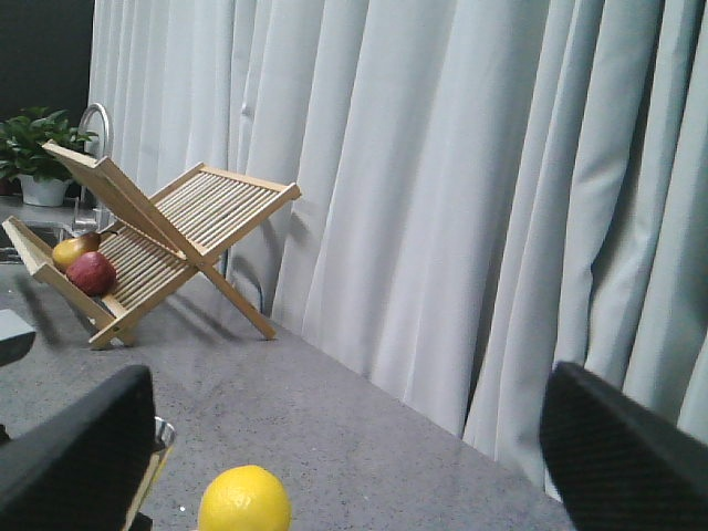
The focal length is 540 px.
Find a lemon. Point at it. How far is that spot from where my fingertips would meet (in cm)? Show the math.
Where the fingertips would meet: at (360, 400), depth ~ 11.7 cm
Lemon: at (247, 498), depth ~ 37.2 cm
Ahead = object depth - fingertip depth = 37.2 - 11.7 = 25.5 cm
Right of the fingertips ~ -7.6 cm
Down from the fingertips ~ 13.5 cm
Total distance = sqrt(ahead**2 + right**2 + down**2) = sqrt(25.5**2 + (-7.6)**2 + 13.5**2) = 29.8 cm
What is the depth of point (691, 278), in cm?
49.0
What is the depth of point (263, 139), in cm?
106.0
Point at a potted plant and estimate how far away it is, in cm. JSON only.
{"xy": [45, 177], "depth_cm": 187.8}
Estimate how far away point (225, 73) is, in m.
1.191
